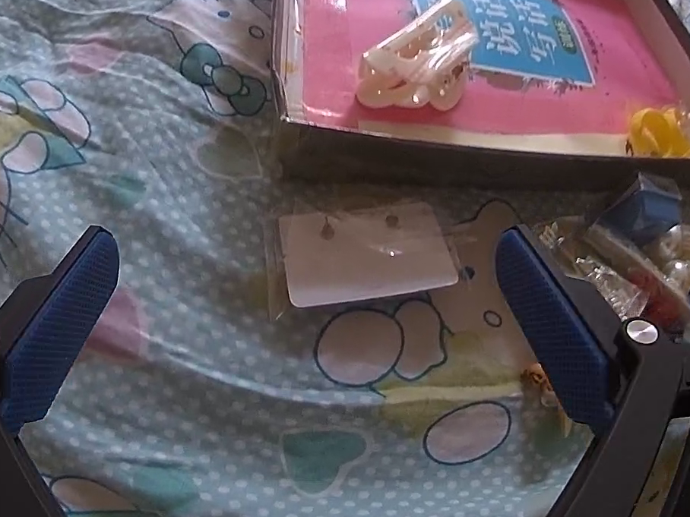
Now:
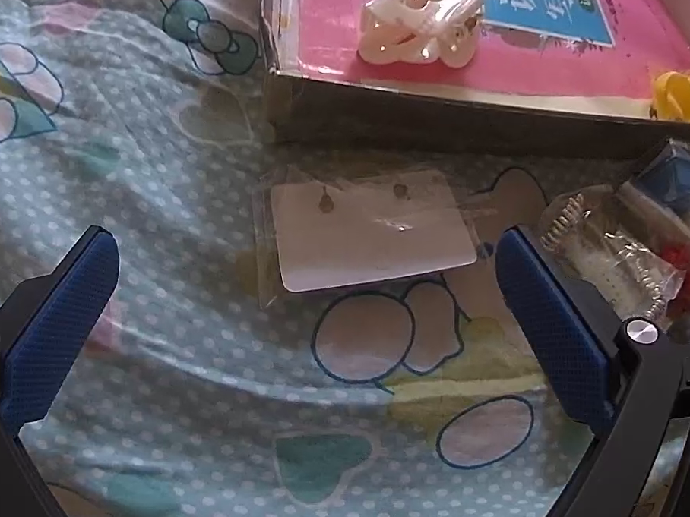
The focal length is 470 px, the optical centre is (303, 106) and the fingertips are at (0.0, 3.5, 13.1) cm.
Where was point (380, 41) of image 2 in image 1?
[376, 86]
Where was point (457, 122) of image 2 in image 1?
[443, 160]
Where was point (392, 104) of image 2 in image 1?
[385, 145]
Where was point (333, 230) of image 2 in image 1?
[333, 255]
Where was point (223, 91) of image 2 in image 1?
[236, 131]
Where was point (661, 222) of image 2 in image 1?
[620, 254]
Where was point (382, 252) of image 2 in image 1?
[376, 274]
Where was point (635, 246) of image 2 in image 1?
[603, 269]
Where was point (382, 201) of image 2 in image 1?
[376, 230]
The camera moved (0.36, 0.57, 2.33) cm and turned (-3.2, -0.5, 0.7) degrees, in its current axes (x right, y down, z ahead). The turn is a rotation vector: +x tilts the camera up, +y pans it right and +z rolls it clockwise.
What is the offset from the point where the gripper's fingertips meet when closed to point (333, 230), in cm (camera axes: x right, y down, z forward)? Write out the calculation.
Match in image 1: (333, 255)
Lens distortion: small
Corrected for the turn = (333, 255) rotated by (3.2, 0.5, -0.7) degrees = (338, 226)
Disparity in x = 338 − 333 = 5 px, too small to triangulate
Estimated depth ≈ 14.6 cm
Right of the camera ≈ 0.9 cm
Down from the camera ≈ 4.0 cm
Offset = (right, down, depth) − fingertips = (0.9, 4.0, 14.6) − (0.0, 3.5, 13.1) = (0.9, 0.5, 1.5) cm
Is that point where the fingertips would close? maybe
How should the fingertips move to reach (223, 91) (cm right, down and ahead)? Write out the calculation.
Match in image 1: (236, 131)
Lens distortion: small
Corrected for the turn = (236, 131) rotated by (3.2, 0.5, -0.7) degrees = (240, 106)
Disparity in x = 240 − 223 = 17 px
Pixels from centre = 240 − 303 = -63 px
Depth = (focal length × move right − pixels from centre × move ahead) ÷ disparity = (470 × 0.36 − (-63) × 2.33) ÷ 17 = (169.2 − (-146.79)) ÷ 17 = 315.99 ÷ 17 = 18.6 cm
Right of the camera = (x − centre x) × depth ÷ focal length = (223 − 303) × 18.6 ÷ 470 = -3.2 cm
Down from the camera = (y − centre y) × depth ÷ focal length = (91 − 106) × 18.6 ÷ 470 = -0.6 cm
Offset = (right, down, depth) − fingertips = (-3.2, -0.6, 18.6) − (0.0, 3.5, 13.1) = (-3.2, -4.1, 5.5) cm
Is that point where the fingertips would close? no
